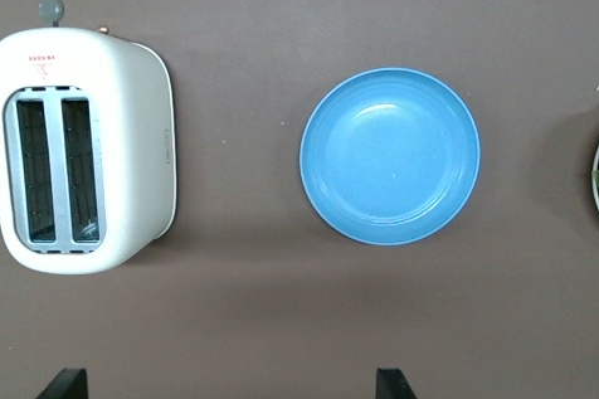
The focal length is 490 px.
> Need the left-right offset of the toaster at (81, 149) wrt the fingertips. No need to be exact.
Compared with the fingertips, the toaster at (81, 149) sits off to the side by 16 centimetres left.
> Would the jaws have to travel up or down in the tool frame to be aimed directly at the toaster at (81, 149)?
To aim directly at the toaster at (81, 149), the end effector must shift, in its own frame, up.
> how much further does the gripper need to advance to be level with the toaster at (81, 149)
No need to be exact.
The forward distance from the fingertips along the approach axis to the toaster at (81, 149) is 29 centimetres.
